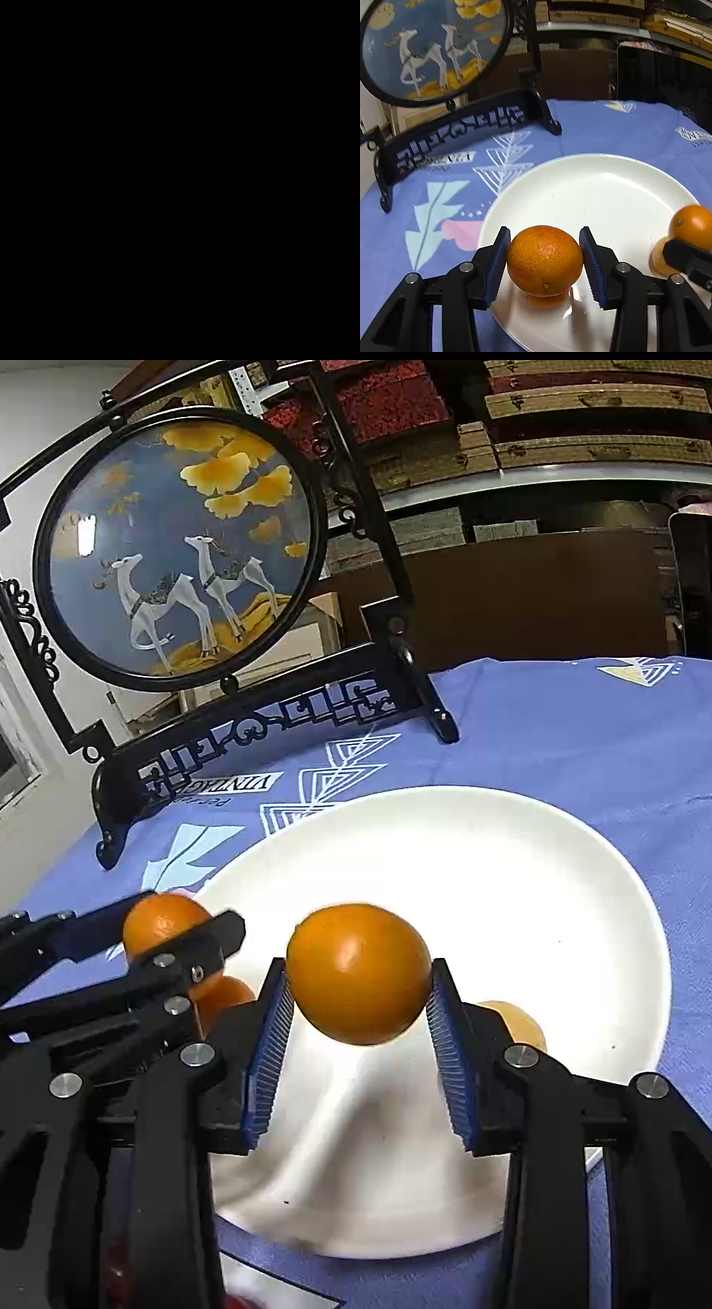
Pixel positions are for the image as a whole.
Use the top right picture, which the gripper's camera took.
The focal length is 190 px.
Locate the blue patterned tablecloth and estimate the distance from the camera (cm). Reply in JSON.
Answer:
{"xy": [607, 127], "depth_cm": 39.0}

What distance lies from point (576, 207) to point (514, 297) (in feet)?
0.420

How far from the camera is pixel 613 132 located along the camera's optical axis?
0.372 m

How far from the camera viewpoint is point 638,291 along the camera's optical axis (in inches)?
2.17

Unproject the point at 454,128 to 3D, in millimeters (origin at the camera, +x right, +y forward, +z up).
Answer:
(-163, 345, 96)

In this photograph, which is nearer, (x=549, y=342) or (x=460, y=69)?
(x=549, y=342)

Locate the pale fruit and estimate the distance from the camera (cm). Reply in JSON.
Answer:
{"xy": [657, 259], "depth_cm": 13.9}

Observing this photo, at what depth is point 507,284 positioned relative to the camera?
14.8cm

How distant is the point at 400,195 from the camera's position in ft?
0.950

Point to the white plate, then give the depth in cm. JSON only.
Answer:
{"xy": [592, 192], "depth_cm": 23.7}

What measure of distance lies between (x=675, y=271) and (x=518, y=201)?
0.185 metres

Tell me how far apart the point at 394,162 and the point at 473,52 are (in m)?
0.261

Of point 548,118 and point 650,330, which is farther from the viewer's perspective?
point 548,118

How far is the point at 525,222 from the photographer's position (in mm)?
206

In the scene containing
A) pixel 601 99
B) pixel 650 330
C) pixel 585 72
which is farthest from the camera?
pixel 601 99

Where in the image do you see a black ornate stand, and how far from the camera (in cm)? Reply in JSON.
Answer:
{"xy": [433, 41], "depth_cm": 23.1}

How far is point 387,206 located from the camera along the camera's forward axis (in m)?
0.258

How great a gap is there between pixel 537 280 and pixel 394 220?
11.25 inches

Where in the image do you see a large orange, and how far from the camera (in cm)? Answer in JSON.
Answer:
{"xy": [545, 259], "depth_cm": 9.0}

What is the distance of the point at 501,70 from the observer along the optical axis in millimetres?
958

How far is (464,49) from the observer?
0.268 metres

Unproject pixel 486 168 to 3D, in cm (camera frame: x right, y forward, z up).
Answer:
(-8.6, 31.8, 1.3)
